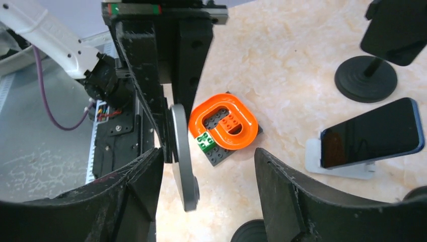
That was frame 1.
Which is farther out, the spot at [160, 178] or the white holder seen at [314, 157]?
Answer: white holder seen at [314, 157]
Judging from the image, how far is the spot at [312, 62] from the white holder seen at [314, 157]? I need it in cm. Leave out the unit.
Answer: 22.9
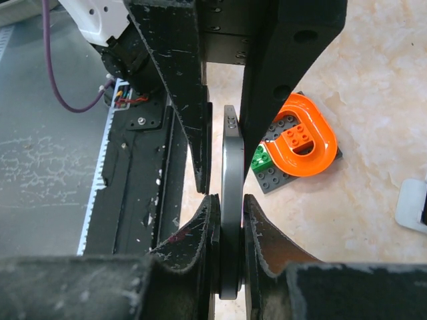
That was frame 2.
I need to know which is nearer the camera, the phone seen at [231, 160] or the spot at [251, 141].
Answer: phone seen at [231, 160]
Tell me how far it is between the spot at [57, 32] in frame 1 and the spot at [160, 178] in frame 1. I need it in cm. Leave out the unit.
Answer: 39.5
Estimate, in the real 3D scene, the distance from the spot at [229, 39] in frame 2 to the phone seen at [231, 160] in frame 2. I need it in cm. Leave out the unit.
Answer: 6.0
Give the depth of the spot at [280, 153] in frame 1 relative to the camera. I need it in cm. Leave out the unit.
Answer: 43.1
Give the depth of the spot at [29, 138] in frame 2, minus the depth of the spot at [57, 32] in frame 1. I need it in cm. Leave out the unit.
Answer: 22.9
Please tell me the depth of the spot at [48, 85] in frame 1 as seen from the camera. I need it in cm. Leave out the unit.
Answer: 68.3
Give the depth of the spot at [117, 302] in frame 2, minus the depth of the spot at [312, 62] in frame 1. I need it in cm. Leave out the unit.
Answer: -47.3
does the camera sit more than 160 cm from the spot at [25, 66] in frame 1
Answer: No
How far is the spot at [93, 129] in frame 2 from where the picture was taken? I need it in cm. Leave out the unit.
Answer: 56.9
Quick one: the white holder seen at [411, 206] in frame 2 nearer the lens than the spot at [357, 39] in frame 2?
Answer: Yes
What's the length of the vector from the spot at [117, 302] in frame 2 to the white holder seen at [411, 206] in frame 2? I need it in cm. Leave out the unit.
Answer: 42.1
